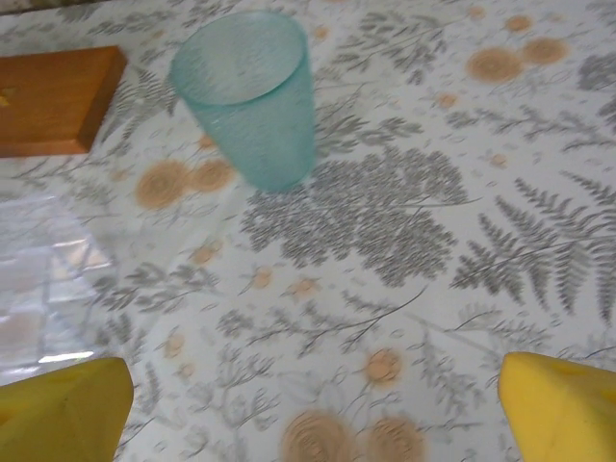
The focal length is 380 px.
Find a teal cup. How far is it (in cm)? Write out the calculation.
Location: (241, 74)
Edges: (212, 21), (313, 167)
Apparent size = √((313 - 212)² + (167 - 21)²) = 178 px
Actual size ≈ 11.1 cm
Distance = focal length · actual size / apparent size = 380 · 11.1 / 178 = 23.7 cm
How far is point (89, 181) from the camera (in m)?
0.313
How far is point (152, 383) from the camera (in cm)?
22.8
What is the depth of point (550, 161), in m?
0.254
